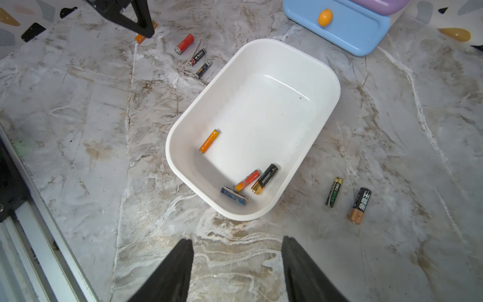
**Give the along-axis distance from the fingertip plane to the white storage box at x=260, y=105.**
24.5 cm

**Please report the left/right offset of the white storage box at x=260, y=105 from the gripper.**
Right by 3.9 cm

